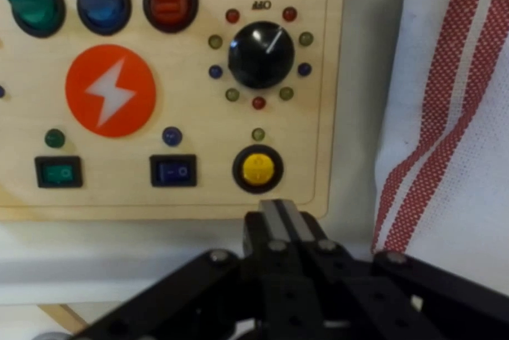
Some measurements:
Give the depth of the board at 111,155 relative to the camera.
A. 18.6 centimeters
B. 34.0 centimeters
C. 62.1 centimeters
A
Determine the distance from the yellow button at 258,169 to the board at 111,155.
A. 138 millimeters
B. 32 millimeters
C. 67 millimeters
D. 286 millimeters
C
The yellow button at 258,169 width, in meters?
0.014 meters
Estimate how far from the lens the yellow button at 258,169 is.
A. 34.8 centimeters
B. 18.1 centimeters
B
